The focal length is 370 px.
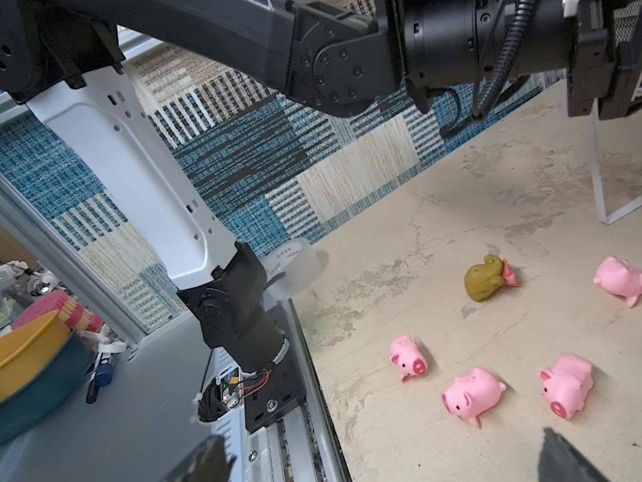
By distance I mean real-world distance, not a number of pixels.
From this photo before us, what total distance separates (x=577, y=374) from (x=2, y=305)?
1615 millimetres

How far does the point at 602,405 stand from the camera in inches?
9.31

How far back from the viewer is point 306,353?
47.6 cm

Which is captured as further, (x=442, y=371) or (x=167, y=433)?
(x=167, y=433)

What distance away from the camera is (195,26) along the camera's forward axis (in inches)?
11.13

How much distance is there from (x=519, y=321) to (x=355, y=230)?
37.6 centimetres

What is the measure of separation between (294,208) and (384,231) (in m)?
0.24

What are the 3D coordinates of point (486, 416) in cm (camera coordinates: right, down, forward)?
(13.7, 13.6, 28.0)

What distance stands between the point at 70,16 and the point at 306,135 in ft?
1.46

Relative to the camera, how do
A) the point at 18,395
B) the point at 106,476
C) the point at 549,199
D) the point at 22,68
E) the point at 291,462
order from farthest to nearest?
the point at 18,395
the point at 106,476
the point at 549,199
the point at 291,462
the point at 22,68

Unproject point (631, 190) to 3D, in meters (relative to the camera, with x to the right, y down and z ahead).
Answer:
(0.365, -0.056, 0.376)

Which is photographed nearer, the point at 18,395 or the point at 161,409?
the point at 161,409

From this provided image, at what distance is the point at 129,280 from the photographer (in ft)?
2.47

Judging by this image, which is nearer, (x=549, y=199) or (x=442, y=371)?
(x=442, y=371)

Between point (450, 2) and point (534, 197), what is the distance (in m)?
0.33

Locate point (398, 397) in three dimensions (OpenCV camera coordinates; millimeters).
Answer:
(76, 142, 343)

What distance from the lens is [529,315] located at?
32.8 centimetres

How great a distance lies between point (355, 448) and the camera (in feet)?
1.08

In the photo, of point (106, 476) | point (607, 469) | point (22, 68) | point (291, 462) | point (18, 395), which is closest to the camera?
point (607, 469)

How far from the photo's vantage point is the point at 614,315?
0.916 ft

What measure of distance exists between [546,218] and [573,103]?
24.8 cm

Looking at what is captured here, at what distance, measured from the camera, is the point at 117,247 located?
0.73 metres

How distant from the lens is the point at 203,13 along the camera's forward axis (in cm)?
27.6
